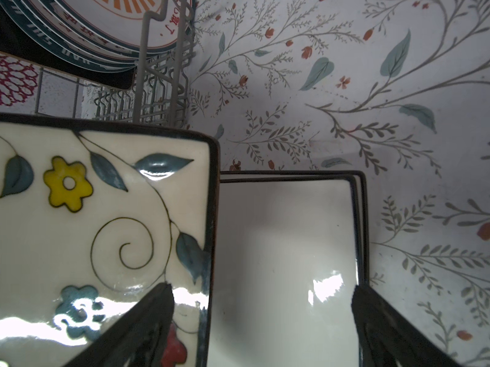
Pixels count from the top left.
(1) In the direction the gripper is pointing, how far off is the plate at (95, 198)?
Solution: ~5.0 centimeters
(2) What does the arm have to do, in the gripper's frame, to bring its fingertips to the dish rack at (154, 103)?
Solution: left: 17.1 centimeters, up: 4.0 centimeters, forward: 28.5 centimeters
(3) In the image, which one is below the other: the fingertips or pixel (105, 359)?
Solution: pixel (105, 359)
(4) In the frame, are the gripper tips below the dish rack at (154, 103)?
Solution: yes
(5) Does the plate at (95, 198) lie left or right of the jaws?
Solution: left
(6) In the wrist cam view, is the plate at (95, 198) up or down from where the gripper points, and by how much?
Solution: up: 1.9 centimeters
